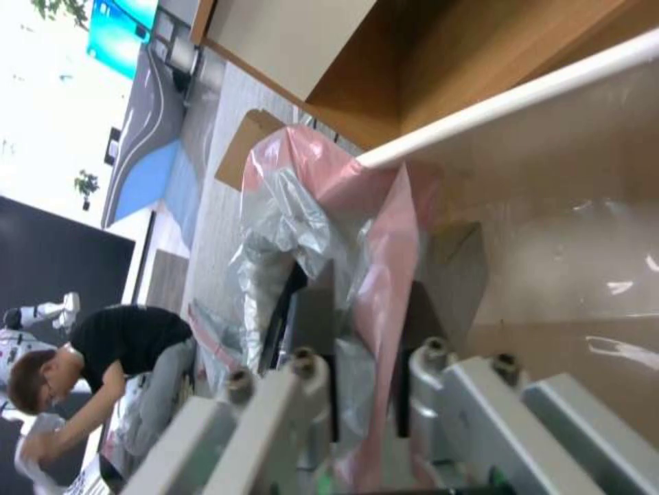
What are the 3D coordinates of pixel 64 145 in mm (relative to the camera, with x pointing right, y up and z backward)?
(-3584, 1041, -4467)

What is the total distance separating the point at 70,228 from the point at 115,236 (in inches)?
20.73

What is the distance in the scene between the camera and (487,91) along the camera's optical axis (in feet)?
1.609

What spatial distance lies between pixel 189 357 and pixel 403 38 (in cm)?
140.3

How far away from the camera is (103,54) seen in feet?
15.041

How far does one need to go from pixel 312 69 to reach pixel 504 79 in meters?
0.270

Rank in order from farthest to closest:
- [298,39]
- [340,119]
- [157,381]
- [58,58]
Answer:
[58,58], [157,381], [340,119], [298,39]

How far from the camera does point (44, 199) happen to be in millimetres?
4366

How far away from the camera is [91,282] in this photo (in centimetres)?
455.4

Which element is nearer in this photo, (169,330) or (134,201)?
(169,330)

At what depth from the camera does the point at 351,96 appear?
561 millimetres

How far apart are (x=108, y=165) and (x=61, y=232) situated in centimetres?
89.5

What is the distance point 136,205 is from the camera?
4842mm

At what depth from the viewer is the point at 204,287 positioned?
1954 mm

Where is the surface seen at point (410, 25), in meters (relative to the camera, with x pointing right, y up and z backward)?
(0.159, 0.335, -0.671)

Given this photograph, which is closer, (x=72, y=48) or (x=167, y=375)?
(x=167, y=375)

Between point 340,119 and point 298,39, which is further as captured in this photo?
point 340,119

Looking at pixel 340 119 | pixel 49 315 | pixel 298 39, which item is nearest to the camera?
pixel 298 39

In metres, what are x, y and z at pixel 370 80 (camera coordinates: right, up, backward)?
(0.070, 0.226, -0.601)

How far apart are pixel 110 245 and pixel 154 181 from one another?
36.12 inches

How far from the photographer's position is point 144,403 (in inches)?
59.15

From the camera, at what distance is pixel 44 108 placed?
14.213 ft

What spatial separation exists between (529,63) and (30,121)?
5709mm
